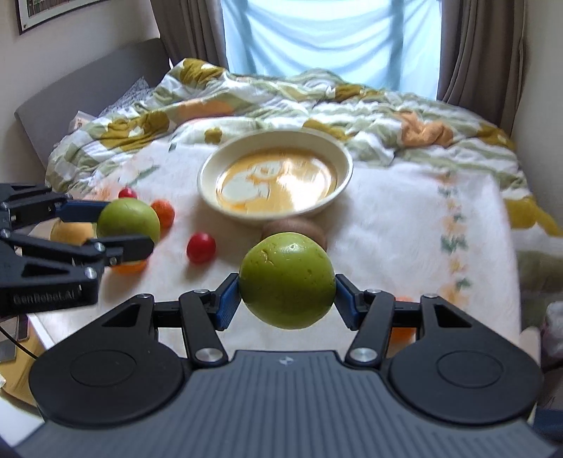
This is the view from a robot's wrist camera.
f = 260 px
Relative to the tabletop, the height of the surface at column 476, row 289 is 0.000 meters.
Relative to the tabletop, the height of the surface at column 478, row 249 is 0.000 meters.
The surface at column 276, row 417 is 0.157 meters above the tabletop.
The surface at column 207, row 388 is 0.155 meters above the tabletop.
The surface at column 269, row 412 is 0.157 meters above the tabletop.
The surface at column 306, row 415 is 0.156 meters above the tabletop.
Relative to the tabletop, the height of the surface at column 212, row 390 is 0.155 meters.
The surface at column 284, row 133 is 0.024 meters above the tabletop.
